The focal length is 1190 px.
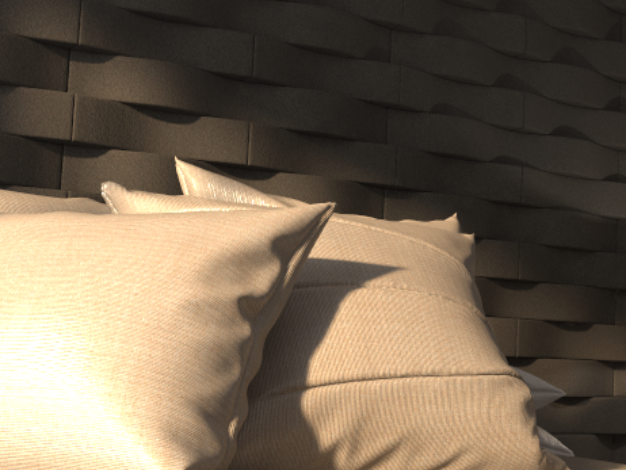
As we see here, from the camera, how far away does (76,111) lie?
2.47 m

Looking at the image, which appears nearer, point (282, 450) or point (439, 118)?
point (282, 450)

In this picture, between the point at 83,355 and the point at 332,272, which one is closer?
the point at 83,355

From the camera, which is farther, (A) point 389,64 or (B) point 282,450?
(A) point 389,64

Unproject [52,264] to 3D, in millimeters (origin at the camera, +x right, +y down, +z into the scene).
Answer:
(-306, 35, 1441)

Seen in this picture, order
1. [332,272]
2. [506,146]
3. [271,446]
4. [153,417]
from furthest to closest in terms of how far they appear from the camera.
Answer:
[506,146]
[332,272]
[271,446]
[153,417]

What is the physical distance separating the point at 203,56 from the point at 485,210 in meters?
0.85

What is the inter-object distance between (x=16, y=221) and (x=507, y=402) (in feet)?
2.28

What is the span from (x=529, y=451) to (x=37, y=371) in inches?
27.2

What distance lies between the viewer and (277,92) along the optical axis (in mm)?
2742

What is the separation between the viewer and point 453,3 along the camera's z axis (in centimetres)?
304

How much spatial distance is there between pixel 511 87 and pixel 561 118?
0.19m

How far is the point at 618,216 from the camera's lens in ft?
10.7

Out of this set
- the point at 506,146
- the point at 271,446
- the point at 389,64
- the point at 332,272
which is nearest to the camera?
the point at 271,446

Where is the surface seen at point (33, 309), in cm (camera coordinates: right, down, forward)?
(-32, 8, 139)

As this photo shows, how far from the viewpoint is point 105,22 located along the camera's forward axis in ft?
8.26

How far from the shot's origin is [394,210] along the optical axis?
2910 millimetres

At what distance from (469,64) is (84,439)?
1934 mm

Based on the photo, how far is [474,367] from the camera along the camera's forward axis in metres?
1.63

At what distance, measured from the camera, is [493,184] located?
9.98 feet

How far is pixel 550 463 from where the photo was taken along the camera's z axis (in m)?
1.69

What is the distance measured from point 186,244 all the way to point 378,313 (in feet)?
1.01

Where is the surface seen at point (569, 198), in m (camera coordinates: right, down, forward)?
(0.70, -0.10, 3.21)
